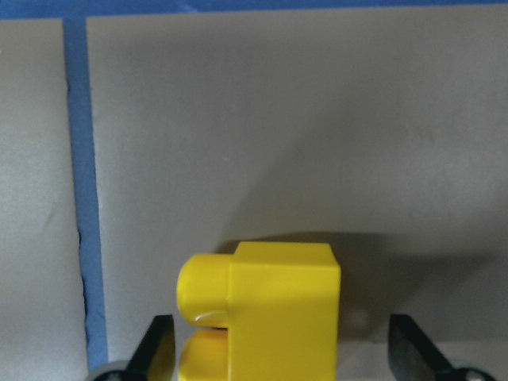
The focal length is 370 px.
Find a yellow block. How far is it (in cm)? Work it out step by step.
Pixel: (272, 291)
Opposite edges: (181, 311), (337, 311)
Span in the image = 337 − 181 = 156 px
True span ≈ 5.7 cm
Depth = focal length × true span ÷ span in the image = 370 × 5.7 ÷ 156 = 13.5 cm
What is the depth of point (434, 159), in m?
0.149
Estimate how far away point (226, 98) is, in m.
0.153
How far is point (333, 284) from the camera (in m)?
0.122
